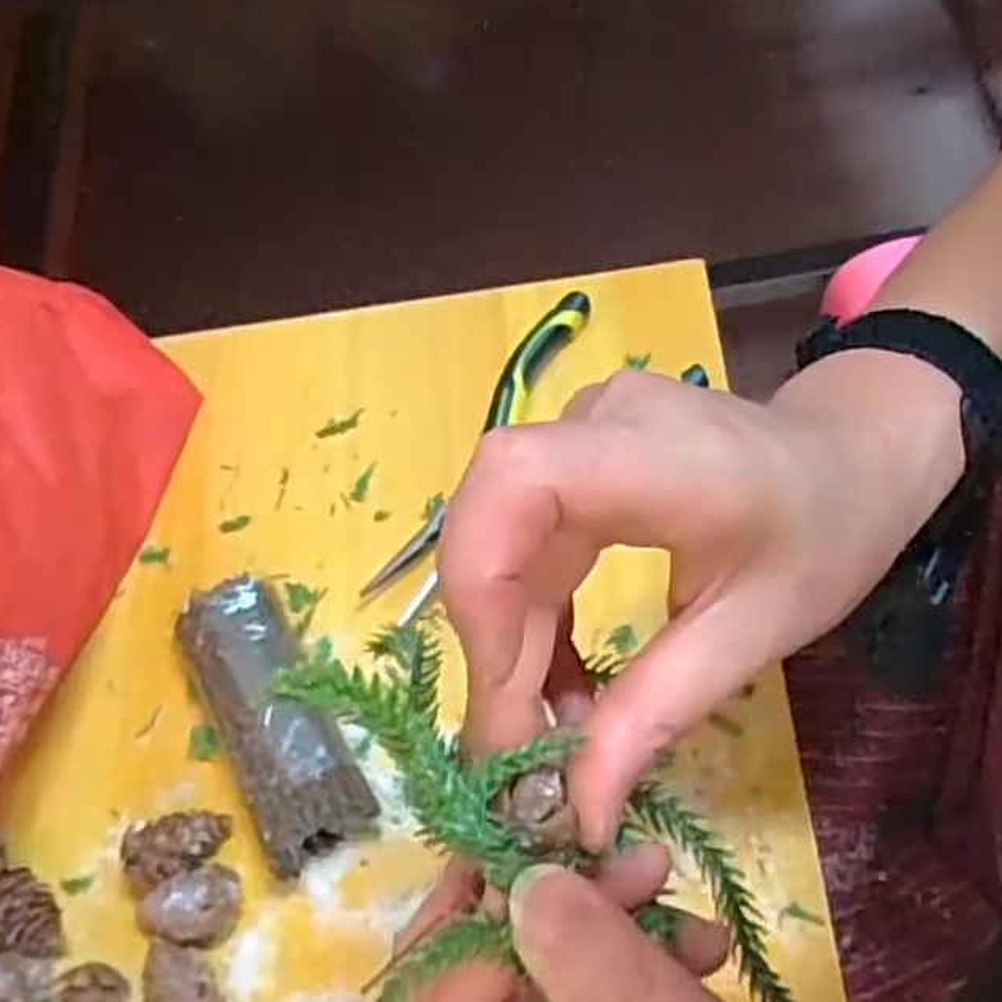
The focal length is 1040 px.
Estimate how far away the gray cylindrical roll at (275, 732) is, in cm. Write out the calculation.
Edge pixels: (205, 589), (331, 848)
Physical size: about 10.7 cm
Apparent size = sqrt((331 - 205)^2 + (848 - 589)^2) = 288 px
Distance from the camera = focal length * physical size / apparent size = 1040 * 10.7 / 288 = 38.6 cm
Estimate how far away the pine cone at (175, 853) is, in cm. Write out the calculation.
Edge pixels: (123, 875), (230, 817)
Physical size: about 4.3 cm
Apparent size = sqrt((230 - 123)^2 + (875 - 817)^2) = 122 px
Distance from the camera = focal length * physical size / apparent size = 1040 * 4.3 / 122 = 36.7 cm
